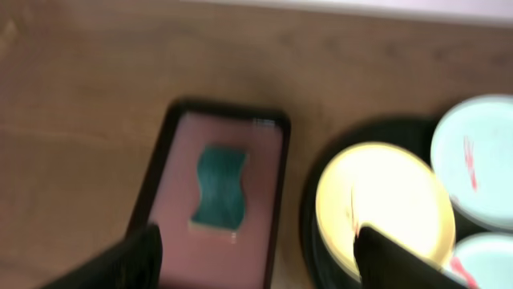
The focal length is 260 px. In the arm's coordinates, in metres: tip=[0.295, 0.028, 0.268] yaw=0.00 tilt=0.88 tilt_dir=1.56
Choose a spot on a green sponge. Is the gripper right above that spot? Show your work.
Green sponge: pixel (221, 209)
Spot straight below the gripper: (254, 256)
Error right in the picture ≈ -0.044 m
Error up in the picture ≈ 0.056 m
Picture right, in the arm's axes = (cos(yaw), sin(yaw)) = (cos(0.00), sin(0.00)) = (1.000, 0.000)
Picture up, in the arm's axes = (-sin(yaw), cos(yaw)) = (0.000, 1.000)
Move = error right × picture right + error up × picture up = -0.044 × (1.000, 0.000) + 0.056 × (0.000, 1.000) = (-0.044, 0.056) m
Goal = tip + move = (0.295, 0.028) + (-0.044, 0.056) = (0.251, 0.084) m
Length of the move = √((-0.044)² + 0.056²) = 0.071 m
Lined up (within 0.02 m)? 0.071 ≥ 0.02, so no
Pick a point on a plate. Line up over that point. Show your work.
Plate: pixel (473, 136)
Spot straight below the gripper: (254, 256)
Error right in the picture ≈ 0.324 m
Error up in the picture ≈ 0.166 m
Picture right, in the arm's axes = (cos(yaw), sin(yaw)) = (cos(0.00), sin(0.00)) = (1.000, 0.000)
Picture up, in the arm's axes = (-sin(yaw), cos(yaw)) = (0.000, 1.000)
Move = error right × picture right + error up × picture up = 0.324 × (1.000, 0.000) + 0.166 × (0.000, 1.000) = (0.324, 0.166) m
Goal = tip + move = (0.295, 0.028) + (0.324, 0.166) = (0.619, 0.194) m
Length of the move = √(0.324² + 0.166²) = 0.364 m
Already lined up (within 0.02 m)? 0.364 ≥ 0.02, so no
